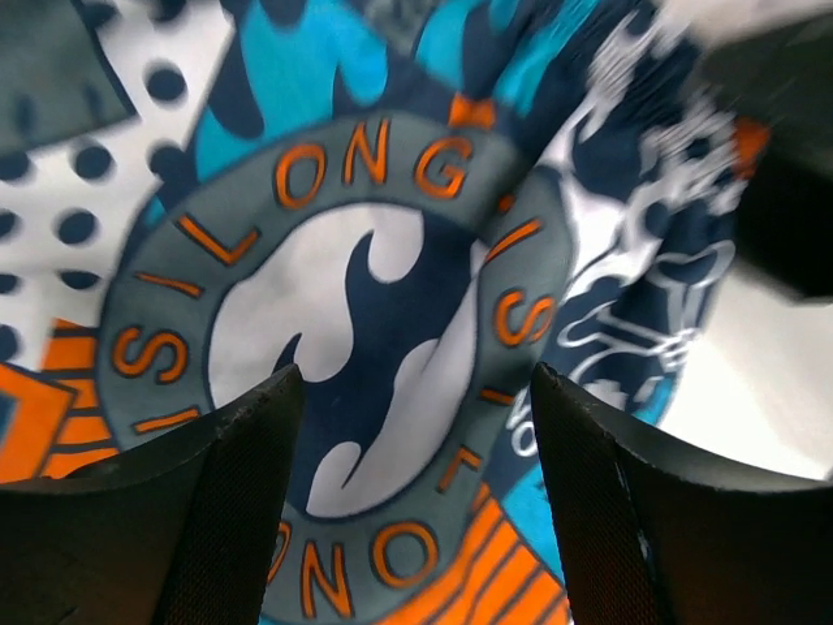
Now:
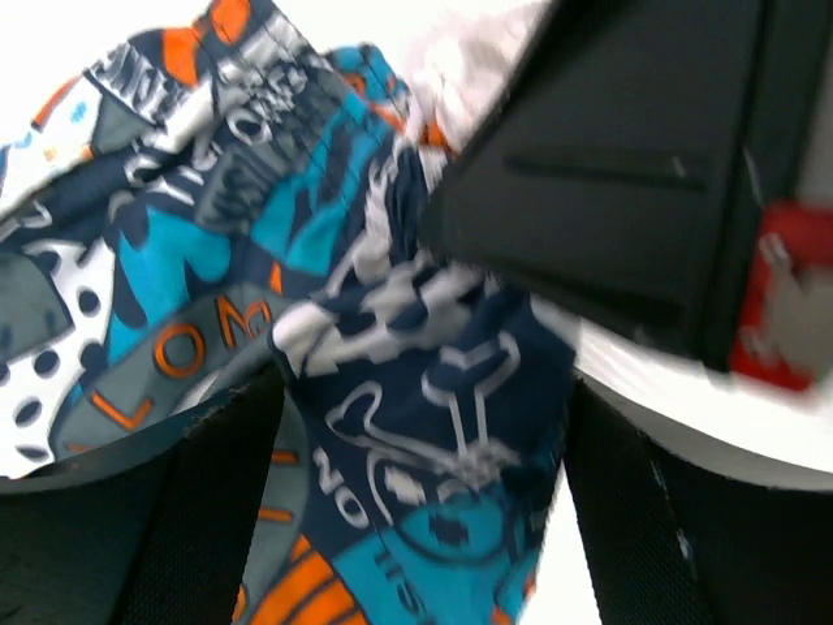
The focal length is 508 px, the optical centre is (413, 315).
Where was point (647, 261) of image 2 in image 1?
moved
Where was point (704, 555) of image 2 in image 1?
on the gripper
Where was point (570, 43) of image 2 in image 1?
moved
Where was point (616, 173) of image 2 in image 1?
moved
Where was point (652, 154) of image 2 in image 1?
moved
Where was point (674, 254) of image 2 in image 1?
moved
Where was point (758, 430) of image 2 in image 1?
[749, 383]
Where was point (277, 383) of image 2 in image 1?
moved
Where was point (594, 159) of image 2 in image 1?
moved
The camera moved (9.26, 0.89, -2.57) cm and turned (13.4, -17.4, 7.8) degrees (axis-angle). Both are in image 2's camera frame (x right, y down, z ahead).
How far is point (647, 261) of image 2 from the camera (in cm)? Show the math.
Match in image 1: it moved, so can't triangulate
Depth by eye ~ 7.5 cm
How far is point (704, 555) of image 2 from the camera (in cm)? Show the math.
Match in image 1: it moves with the camera, so can't triangulate
Depth by eye ~ 7.0 cm
